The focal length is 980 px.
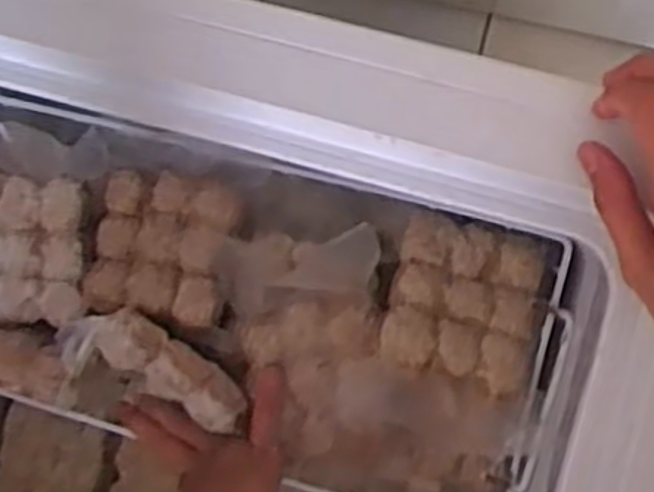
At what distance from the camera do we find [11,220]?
0.752m

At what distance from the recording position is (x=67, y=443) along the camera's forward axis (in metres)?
1.038

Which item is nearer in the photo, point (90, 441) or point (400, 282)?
point (400, 282)

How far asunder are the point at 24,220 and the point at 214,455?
23.1cm

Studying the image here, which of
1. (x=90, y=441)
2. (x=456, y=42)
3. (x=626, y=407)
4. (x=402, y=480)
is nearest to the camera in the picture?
(x=626, y=407)

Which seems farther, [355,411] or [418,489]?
[418,489]

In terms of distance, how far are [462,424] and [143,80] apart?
0.363 meters

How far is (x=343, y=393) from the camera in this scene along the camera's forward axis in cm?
71.8

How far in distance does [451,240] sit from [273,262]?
136mm

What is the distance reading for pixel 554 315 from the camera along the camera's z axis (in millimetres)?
710

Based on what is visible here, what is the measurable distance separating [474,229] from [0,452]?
0.565m

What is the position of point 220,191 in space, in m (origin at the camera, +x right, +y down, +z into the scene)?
(-0.083, -0.043, 0.766)

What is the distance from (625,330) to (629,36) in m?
0.714

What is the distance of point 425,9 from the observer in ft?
4.297

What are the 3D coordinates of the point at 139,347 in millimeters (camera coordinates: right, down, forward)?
(-138, 75, 729)

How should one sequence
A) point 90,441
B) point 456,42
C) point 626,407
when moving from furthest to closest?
1. point 456,42
2. point 90,441
3. point 626,407

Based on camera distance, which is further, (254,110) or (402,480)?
(402,480)

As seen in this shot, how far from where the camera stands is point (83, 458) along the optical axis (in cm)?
104.5

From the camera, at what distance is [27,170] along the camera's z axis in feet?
2.463

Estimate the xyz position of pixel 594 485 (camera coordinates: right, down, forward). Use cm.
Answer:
(13.5, 12.1, 50.2)

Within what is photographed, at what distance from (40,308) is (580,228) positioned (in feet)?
1.419

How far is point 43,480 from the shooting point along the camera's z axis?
1042 millimetres

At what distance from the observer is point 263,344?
2.437ft
